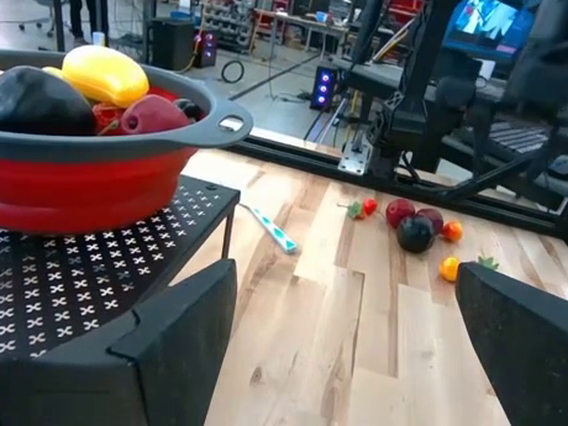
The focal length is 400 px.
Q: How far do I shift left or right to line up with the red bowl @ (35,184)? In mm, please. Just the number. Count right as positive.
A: -147
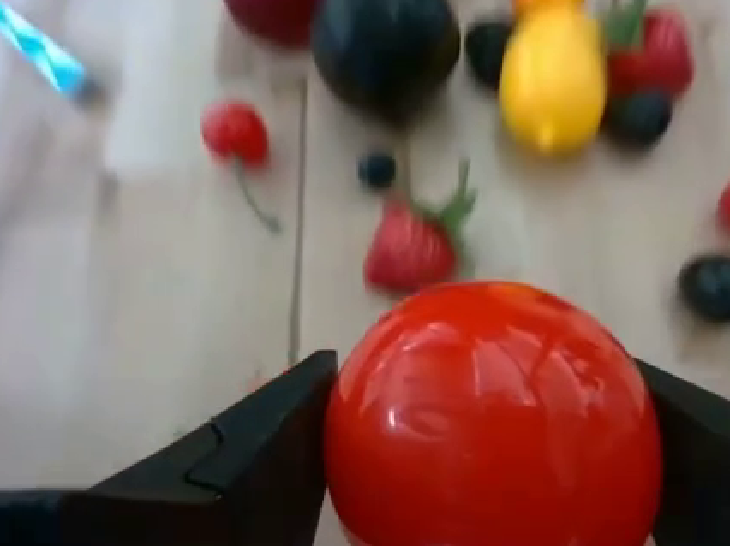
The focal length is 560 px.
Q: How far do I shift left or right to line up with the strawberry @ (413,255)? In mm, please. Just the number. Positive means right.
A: -14
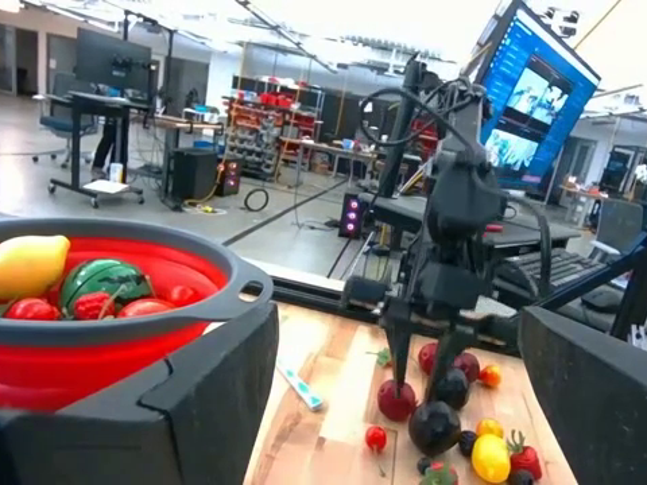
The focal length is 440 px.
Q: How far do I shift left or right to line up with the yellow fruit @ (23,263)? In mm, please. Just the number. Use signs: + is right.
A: -239
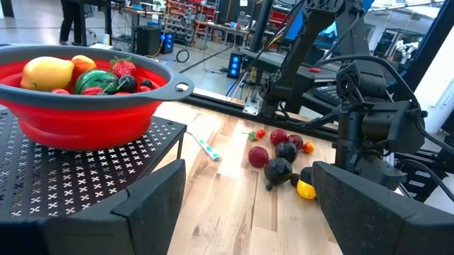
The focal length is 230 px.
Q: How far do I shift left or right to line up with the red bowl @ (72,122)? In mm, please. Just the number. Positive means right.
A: -149
